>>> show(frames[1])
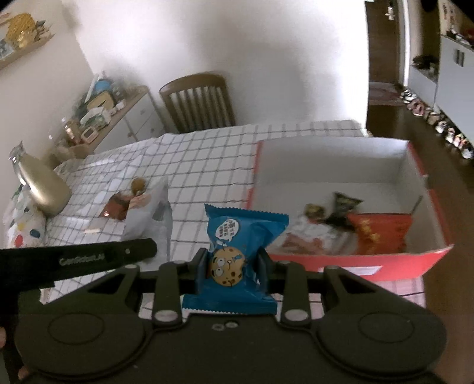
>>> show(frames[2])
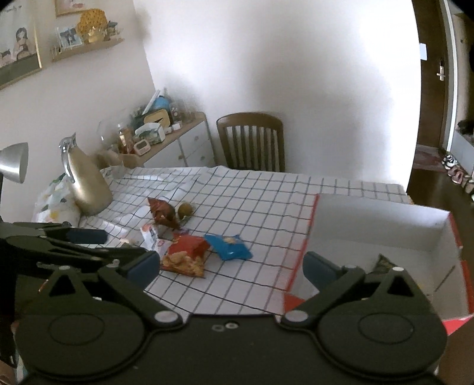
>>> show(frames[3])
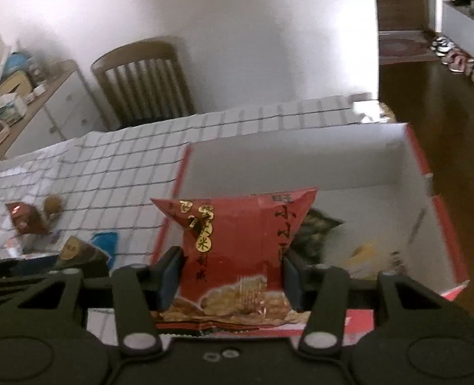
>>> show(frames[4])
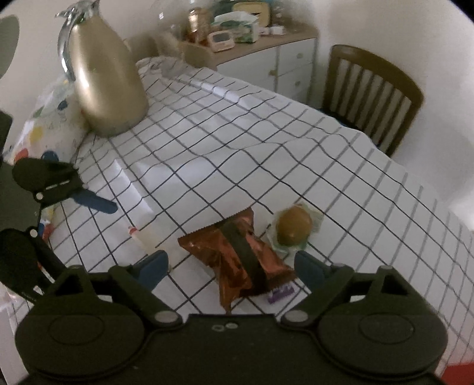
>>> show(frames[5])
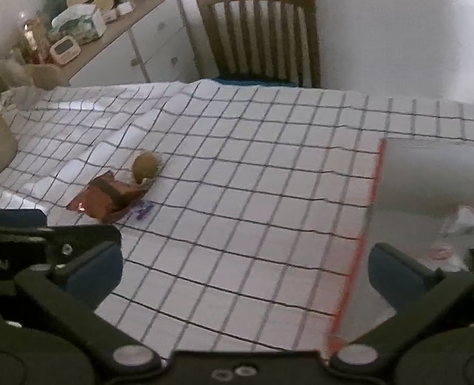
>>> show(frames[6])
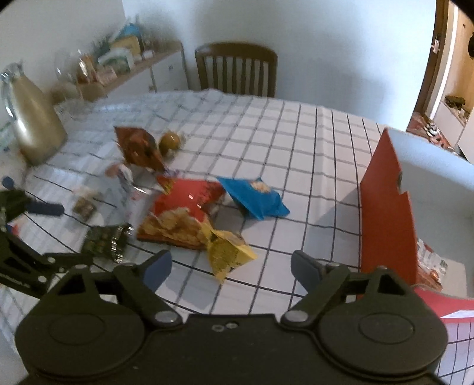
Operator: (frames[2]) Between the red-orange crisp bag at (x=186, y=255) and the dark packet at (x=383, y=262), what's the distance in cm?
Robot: Best guess: 36.1 cm.
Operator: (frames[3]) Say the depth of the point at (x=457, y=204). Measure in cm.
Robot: I'd say 113.8 cm.
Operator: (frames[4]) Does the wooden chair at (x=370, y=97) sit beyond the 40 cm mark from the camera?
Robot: yes
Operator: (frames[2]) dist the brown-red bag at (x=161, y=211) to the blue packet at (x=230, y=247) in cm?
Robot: My estimate is 19.5 cm.
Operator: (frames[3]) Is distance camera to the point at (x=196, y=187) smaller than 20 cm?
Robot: no
